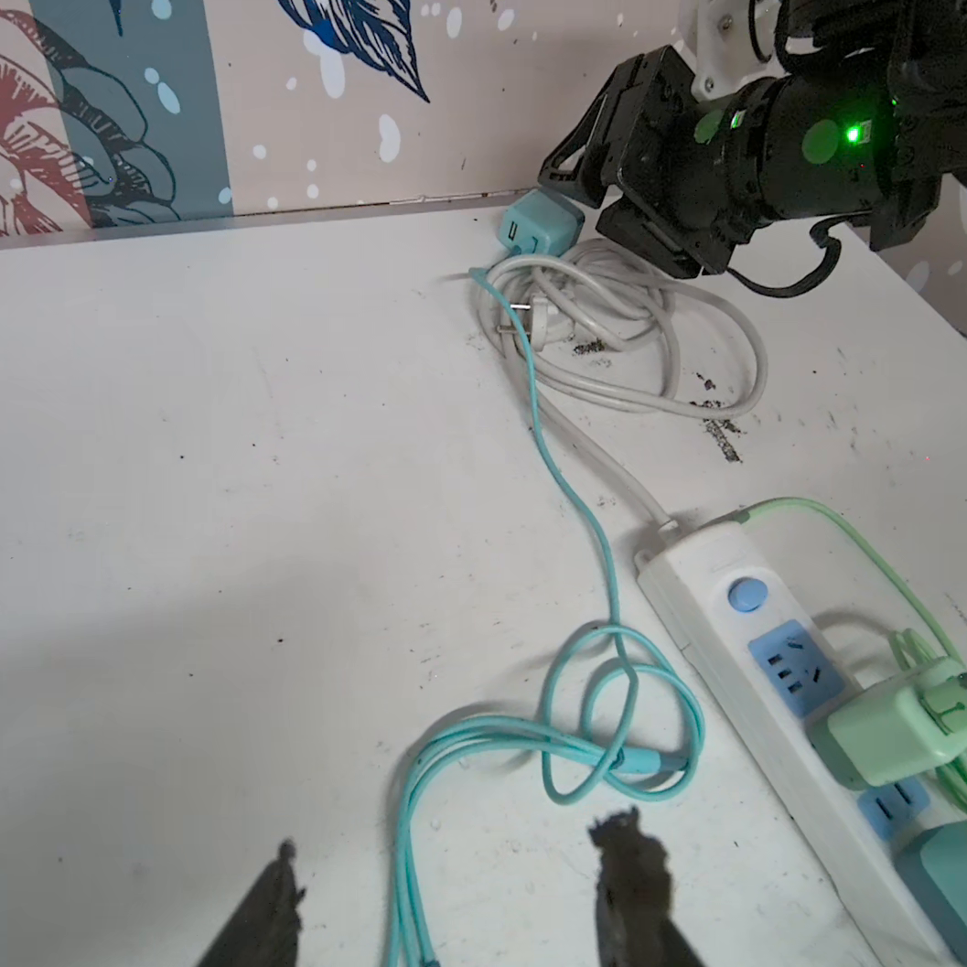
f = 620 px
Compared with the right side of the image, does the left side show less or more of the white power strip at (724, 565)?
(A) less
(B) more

(A)

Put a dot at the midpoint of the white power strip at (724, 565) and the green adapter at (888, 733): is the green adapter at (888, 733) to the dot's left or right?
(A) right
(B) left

(A)

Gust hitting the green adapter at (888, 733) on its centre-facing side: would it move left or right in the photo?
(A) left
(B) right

(B)

